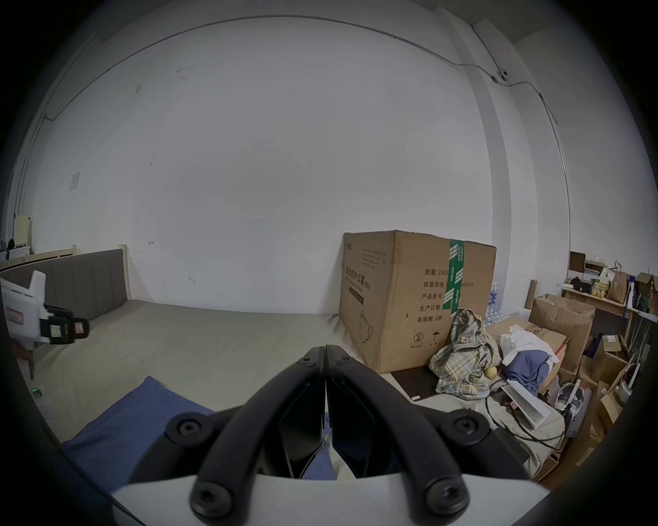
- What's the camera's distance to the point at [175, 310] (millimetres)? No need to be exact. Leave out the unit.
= 1010
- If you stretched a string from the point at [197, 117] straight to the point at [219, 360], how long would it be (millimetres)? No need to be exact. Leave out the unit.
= 1543
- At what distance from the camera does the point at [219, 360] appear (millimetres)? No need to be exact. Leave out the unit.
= 619
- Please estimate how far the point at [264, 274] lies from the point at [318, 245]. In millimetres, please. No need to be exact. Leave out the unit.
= 359
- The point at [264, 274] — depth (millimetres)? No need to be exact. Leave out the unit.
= 1094
